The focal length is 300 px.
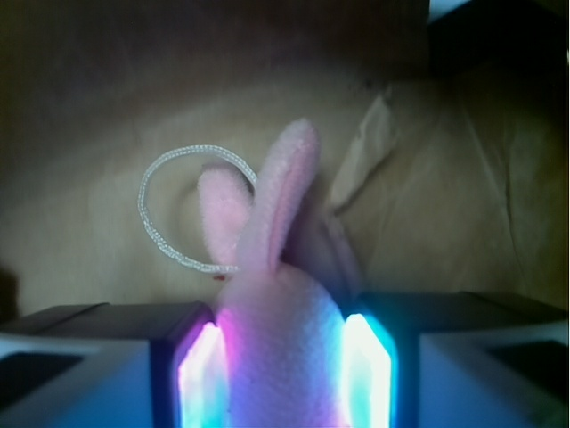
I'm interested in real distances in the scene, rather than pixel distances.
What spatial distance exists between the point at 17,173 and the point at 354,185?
3.94 inches

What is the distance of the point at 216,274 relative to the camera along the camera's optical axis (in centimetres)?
8.1

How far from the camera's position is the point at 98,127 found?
0.082 m

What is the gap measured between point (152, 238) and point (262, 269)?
3.4cm

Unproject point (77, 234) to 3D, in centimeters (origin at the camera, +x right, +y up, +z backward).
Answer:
(-5.7, -0.5, -8.4)

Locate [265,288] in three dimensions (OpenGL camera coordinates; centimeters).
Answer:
(-0.1, -1.7, -7.0)

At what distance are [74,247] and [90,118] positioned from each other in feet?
0.123

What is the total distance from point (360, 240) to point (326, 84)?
45 millimetres

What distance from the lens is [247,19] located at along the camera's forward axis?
7.5 cm

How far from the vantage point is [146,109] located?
0.082 m

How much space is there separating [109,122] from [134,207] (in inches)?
0.99

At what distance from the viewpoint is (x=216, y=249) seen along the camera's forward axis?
3.15 inches

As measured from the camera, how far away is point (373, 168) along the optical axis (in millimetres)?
80

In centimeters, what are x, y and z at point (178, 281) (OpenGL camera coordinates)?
(-2.6, -1.8, -8.2)

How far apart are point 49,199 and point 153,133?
0.038 m

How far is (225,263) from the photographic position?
3.10 inches

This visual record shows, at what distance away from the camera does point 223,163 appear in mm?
84

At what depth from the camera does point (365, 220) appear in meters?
0.080
